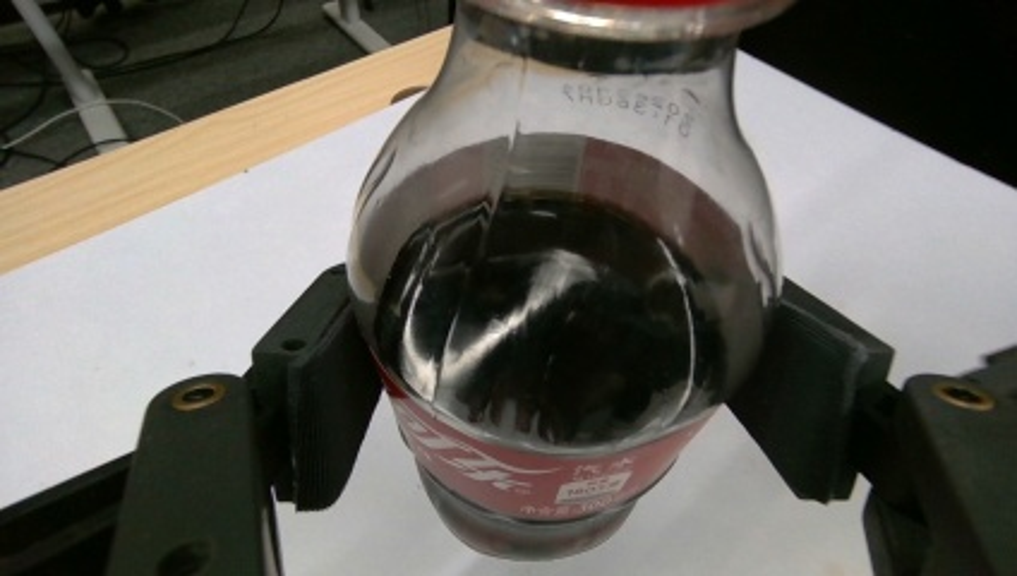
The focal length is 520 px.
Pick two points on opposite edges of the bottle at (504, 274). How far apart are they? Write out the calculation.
Physical size ≈ 6.6 cm
Opposite edges: (348, 269), (777, 283)
Size in pixels = √((777 - 348)² + (283 - 269)²) = 429 px
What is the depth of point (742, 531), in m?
0.217
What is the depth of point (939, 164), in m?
0.370
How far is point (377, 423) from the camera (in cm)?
23.3
